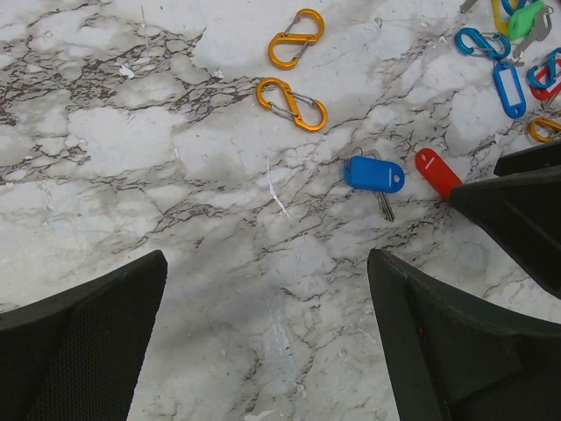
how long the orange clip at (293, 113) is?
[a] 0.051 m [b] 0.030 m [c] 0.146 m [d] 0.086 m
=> [a] 0.051 m
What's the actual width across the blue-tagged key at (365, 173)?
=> 0.022 m
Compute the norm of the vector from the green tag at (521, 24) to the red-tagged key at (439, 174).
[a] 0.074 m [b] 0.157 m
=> [b] 0.157 m
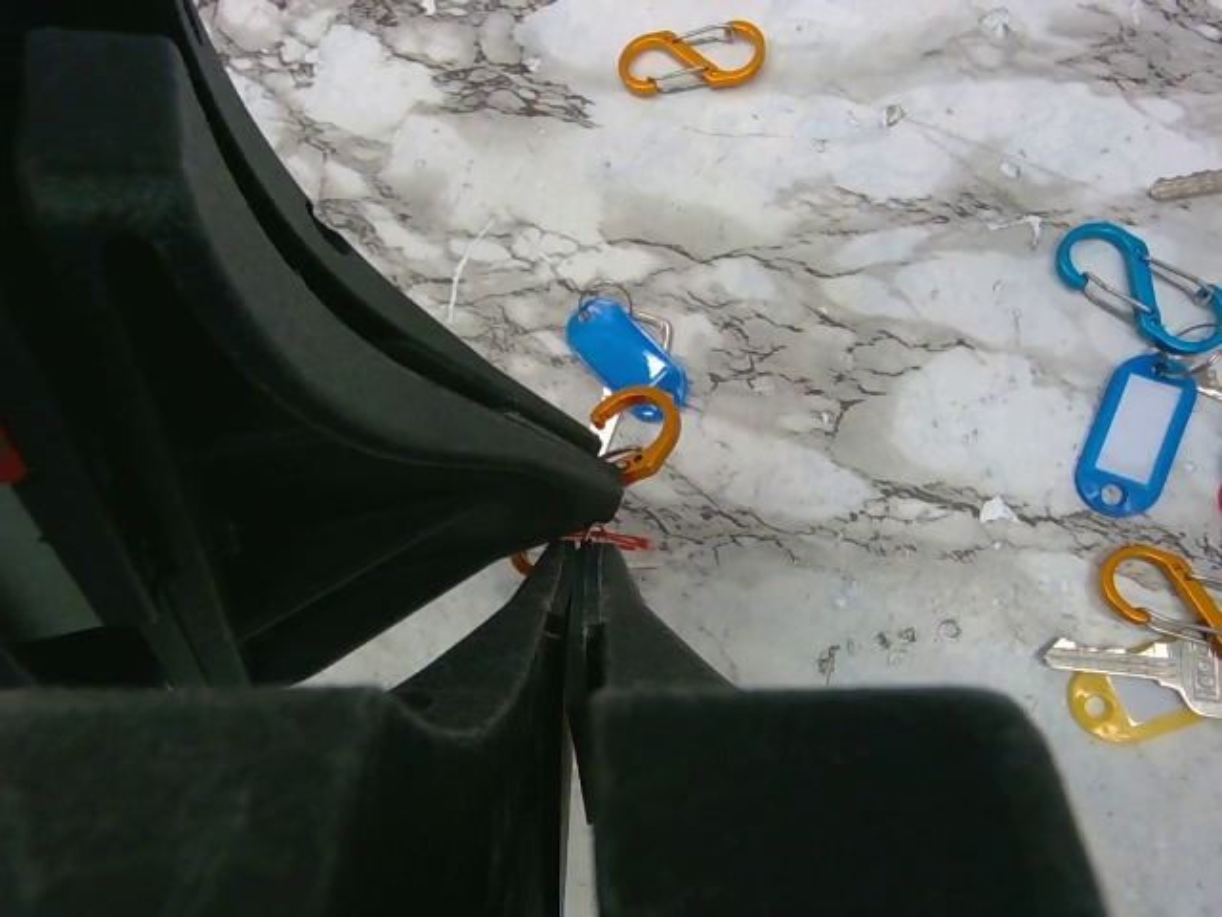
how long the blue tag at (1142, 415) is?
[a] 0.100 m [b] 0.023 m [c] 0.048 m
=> [c] 0.048 m
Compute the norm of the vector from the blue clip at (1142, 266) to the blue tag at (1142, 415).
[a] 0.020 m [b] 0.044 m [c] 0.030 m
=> [b] 0.044 m
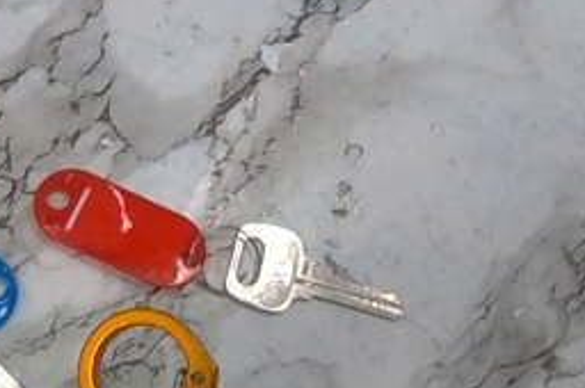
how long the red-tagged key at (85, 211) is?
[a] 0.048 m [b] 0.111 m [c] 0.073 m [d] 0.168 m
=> [a] 0.048 m
